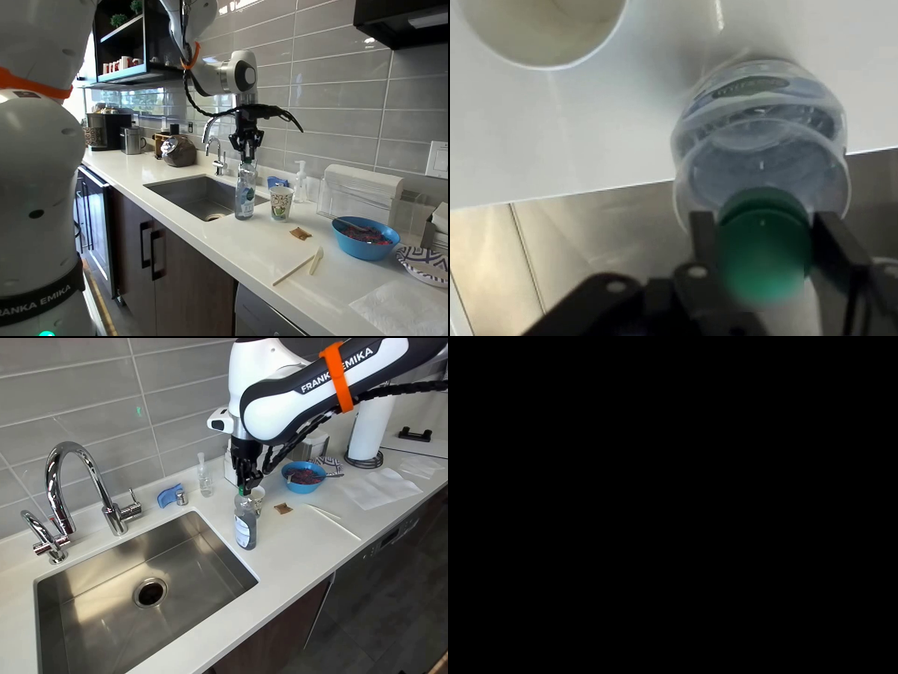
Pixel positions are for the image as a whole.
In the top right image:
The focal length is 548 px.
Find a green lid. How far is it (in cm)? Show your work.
Pixel: (766, 249)
Opposite edges: (757, 188), (770, 302)
Span in pixels = √((770 − 757)² + (302 − 188)²) = 115 px
Actual span ≈ 3.5 cm
Distance from the camera = focal length × actual span ÷ span in pixels = 548 × 3.5 ÷ 115 = 16.7 cm
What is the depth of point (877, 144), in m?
0.372
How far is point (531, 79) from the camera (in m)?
0.383
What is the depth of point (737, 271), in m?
0.163
